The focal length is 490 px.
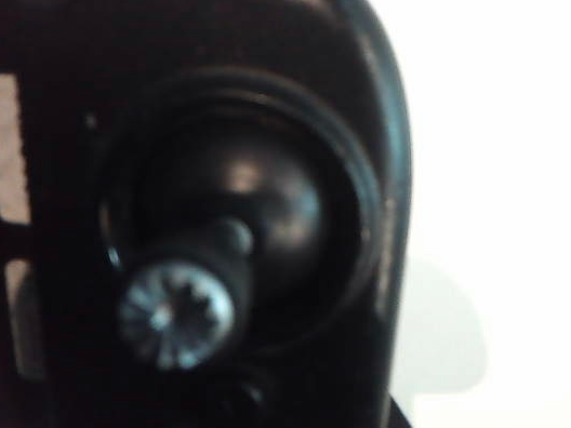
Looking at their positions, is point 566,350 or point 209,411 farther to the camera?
point 566,350

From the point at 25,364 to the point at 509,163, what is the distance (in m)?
0.08

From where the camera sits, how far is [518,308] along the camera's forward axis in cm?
9.7

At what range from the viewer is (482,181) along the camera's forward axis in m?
0.09

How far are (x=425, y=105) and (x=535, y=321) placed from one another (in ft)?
0.17

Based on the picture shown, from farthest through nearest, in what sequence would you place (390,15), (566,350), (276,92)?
(566,350), (390,15), (276,92)

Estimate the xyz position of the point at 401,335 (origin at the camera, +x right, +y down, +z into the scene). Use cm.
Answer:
(2.4, 2.6, 10.3)

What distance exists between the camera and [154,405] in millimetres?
64

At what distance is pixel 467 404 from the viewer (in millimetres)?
109

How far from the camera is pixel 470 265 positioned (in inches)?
3.71

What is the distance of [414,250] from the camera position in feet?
0.31

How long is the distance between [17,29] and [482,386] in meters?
0.11

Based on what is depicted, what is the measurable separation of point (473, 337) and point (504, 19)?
0.06 meters

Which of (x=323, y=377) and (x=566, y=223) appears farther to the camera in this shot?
(x=566, y=223)

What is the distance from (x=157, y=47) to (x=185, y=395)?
4.1 centimetres

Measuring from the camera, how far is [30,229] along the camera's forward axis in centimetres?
6.2

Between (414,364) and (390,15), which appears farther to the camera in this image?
(414,364)

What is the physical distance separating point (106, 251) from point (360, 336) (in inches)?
1.24

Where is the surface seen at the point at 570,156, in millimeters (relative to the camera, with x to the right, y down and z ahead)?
(49, -10, 83)

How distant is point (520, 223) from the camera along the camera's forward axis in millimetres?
90

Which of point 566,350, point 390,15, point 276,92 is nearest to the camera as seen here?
point 276,92

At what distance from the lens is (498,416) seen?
10.9cm

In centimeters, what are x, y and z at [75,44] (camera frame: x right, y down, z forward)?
(-2.3, -1.8, 5.4)
